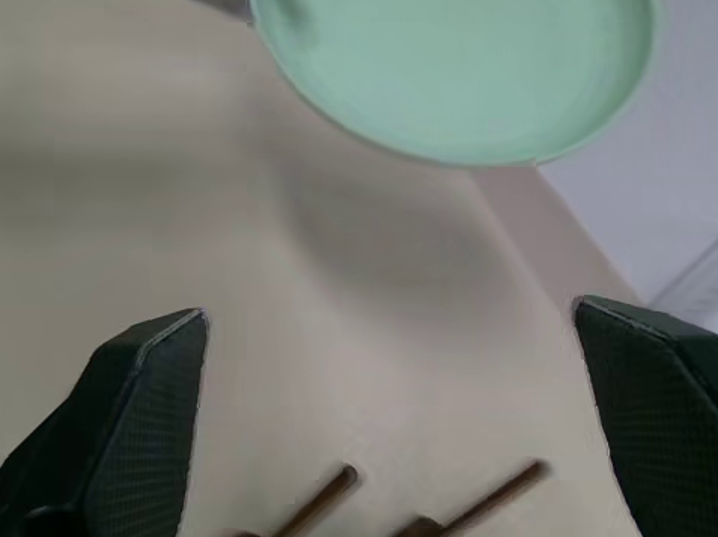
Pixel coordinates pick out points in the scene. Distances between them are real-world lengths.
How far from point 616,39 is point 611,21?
12mm

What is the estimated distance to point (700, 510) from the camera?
0.068 meters

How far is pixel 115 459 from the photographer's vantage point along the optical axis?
6.3 centimetres

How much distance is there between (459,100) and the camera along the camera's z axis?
30.8 centimetres

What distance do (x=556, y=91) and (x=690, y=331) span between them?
26.1 centimetres

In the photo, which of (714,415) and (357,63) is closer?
(714,415)

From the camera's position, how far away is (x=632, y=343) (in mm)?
84

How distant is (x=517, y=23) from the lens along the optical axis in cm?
32.5

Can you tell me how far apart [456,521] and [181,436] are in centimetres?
22.8

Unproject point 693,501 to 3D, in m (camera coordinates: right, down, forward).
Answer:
(0.039, 0.027, 0.070)

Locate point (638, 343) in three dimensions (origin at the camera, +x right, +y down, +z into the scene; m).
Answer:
(0.038, 0.010, 0.082)

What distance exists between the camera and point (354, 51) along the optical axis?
1.014 feet

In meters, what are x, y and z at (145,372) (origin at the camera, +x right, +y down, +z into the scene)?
(-0.026, 0.013, 0.072)

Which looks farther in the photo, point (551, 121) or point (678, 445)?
point (551, 121)

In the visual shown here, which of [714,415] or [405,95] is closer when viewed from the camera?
[714,415]

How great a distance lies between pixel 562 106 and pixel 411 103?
0.254ft

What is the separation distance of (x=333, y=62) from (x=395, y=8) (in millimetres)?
49

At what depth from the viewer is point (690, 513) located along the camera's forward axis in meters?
0.070

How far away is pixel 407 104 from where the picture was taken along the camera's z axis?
0.303 m

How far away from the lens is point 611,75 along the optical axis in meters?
0.311

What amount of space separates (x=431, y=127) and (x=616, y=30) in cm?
11.6
